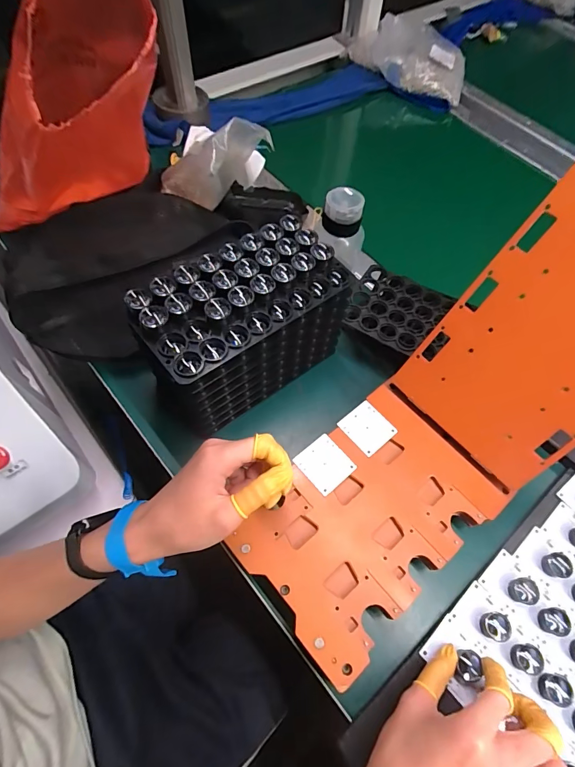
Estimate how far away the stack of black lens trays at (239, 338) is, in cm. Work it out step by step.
Edge pixels: (155, 380), (352, 275)
True size ≈ 22.6 cm
Size in pixels = √((352 - 155)² + (380 - 275)²) = 223 px
Focal length ≈ 380 px
Depth = focal length · true size / size in pixels = 380 · 22.6 / 223 = 38.5 cm
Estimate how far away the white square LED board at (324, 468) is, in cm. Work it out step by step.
Edge pixels: (308, 446), (342, 482)
True size ≈ 4.9 cm
Size in pixels = √((342 - 308)² + (482 - 446)²) = 50 px
Depth = focal length · true size / size in pixels = 380 · 4.9 / 50 = 37.2 cm
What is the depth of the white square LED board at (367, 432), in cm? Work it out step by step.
Edge pixels: (350, 411), (383, 445)
True size ≈ 4.9 cm
Size in pixels = √((383 - 350)² + (445 - 411)²) = 47 px
Depth = focal length · true size / size in pixels = 380 · 4.9 / 47 = 39.6 cm
